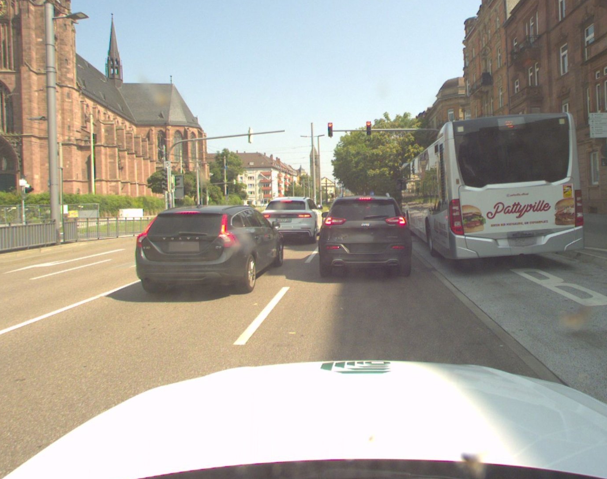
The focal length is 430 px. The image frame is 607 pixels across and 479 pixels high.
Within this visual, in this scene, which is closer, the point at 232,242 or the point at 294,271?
the point at 232,242

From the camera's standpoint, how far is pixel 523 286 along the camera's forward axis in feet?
22.3

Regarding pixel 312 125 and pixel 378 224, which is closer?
pixel 378 224

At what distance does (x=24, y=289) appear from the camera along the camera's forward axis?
899cm

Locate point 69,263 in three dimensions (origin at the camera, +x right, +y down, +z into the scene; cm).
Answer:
(-656, 62, 1313)

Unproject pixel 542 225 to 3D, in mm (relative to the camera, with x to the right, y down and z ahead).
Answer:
(4532, -239, 7639)

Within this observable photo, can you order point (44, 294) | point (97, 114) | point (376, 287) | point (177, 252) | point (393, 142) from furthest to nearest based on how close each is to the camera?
point (97, 114)
point (393, 142)
point (44, 294)
point (376, 287)
point (177, 252)

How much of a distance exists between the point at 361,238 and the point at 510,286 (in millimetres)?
2692

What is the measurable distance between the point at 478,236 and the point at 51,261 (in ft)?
41.2

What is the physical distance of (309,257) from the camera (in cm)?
1166

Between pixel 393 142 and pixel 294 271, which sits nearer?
pixel 294 271

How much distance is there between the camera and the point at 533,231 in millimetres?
7650

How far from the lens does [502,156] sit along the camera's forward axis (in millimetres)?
7611

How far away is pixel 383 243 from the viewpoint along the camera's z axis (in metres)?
7.90

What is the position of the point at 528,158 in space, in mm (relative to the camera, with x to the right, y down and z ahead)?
(4215, -1473, 7479)

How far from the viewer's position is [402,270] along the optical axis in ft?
27.7

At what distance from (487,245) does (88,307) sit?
22.1 feet

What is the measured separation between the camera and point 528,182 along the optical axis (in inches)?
298

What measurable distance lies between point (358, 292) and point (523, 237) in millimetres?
3274

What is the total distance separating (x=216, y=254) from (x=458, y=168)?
4.59 meters

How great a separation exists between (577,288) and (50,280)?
10.4m

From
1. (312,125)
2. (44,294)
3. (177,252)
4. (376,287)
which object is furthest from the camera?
(312,125)

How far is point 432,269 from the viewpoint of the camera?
365 inches
